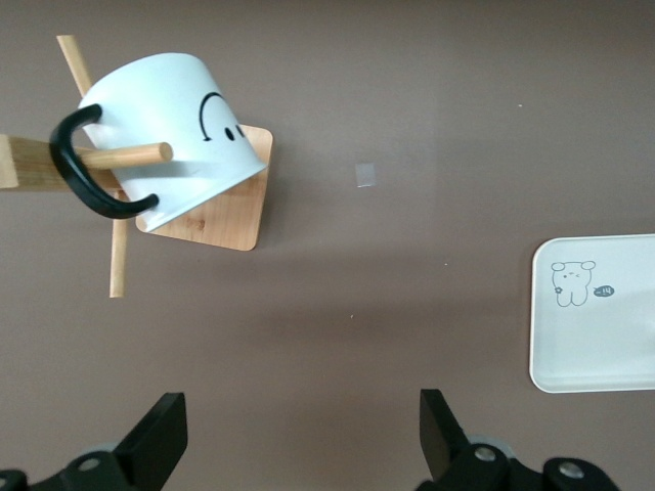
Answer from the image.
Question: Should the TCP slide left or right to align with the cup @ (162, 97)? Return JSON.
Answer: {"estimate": "left"}

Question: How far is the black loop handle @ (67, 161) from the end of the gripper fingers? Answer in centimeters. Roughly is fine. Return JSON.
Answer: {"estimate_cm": 17}

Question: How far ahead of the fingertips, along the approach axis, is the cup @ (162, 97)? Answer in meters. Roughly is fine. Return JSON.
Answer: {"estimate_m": 0.07}

